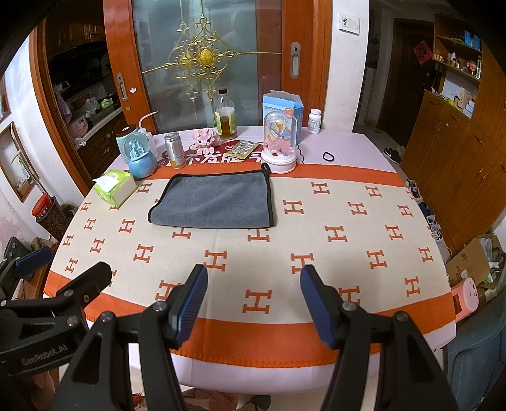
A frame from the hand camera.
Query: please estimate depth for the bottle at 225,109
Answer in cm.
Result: ~60.6 centimetres.
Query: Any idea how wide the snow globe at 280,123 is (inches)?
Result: ~3.4 inches.
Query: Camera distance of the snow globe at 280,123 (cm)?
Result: ~44.9 centimetres.
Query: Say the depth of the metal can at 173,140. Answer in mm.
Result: ~513 millimetres.
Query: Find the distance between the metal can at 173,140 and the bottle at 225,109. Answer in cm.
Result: ~22.9 centimetres.
